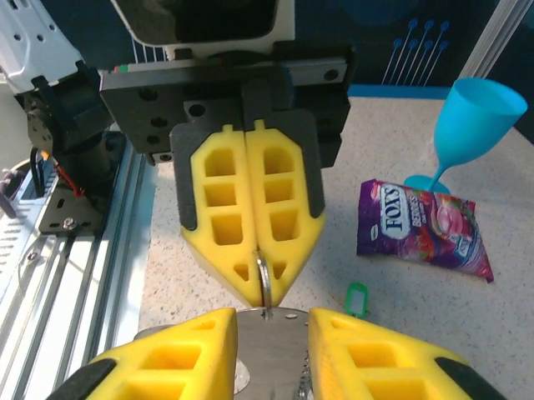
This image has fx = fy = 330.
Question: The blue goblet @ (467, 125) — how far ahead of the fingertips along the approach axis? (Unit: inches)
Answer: 12 in

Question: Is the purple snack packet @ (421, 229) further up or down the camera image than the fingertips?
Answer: Up

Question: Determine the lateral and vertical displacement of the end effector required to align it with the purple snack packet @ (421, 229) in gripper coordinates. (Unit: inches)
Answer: Right 7 in; down 5 in

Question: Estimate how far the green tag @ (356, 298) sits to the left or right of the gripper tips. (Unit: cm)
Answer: Right 10 cm

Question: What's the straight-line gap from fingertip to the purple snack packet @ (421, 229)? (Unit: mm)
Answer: 369 mm

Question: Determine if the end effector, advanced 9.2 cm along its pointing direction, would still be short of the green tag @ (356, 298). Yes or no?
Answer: Yes

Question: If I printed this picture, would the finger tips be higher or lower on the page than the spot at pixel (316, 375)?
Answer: Higher

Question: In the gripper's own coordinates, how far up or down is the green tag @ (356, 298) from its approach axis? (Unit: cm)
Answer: Down 19 cm

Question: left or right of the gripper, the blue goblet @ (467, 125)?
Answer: Right

